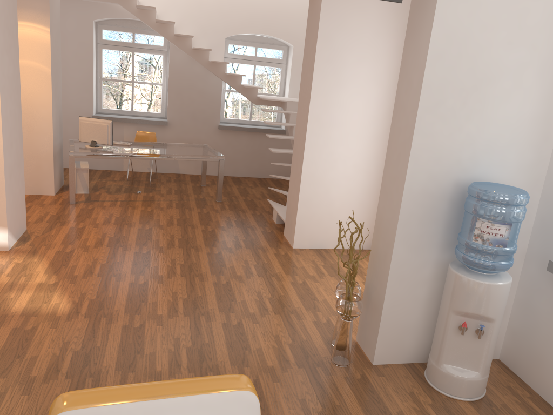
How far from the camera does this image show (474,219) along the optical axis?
313cm

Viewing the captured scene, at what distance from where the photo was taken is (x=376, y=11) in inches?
210

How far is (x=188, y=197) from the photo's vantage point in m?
7.74

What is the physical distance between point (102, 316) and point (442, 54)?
10.6 ft

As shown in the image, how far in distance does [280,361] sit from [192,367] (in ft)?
2.15

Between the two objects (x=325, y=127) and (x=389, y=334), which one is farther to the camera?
(x=325, y=127)

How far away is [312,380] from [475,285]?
1.30 metres

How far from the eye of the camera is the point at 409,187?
10.8 feet

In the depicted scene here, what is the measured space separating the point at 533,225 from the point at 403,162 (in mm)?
1193

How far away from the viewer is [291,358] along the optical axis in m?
3.64

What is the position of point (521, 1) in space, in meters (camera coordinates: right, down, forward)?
(1.58, -1.33, 3.09)

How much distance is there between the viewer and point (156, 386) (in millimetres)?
2151

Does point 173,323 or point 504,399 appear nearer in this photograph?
point 504,399

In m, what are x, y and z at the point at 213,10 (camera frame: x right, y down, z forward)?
(-1.14, -3.55, 8.64)

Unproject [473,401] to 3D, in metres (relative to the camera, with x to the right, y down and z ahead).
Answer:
(1.38, 1.36, 3.35)

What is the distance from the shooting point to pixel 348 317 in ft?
11.4

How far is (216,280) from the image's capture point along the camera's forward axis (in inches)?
190

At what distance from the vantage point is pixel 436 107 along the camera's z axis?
3.17 m

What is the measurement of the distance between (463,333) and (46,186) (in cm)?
611

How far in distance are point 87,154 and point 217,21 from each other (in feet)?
12.1

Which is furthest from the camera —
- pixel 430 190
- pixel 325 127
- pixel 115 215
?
pixel 115 215

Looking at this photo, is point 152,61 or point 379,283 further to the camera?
point 152,61

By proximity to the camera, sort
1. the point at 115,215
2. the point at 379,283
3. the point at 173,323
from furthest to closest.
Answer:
the point at 115,215 > the point at 173,323 > the point at 379,283
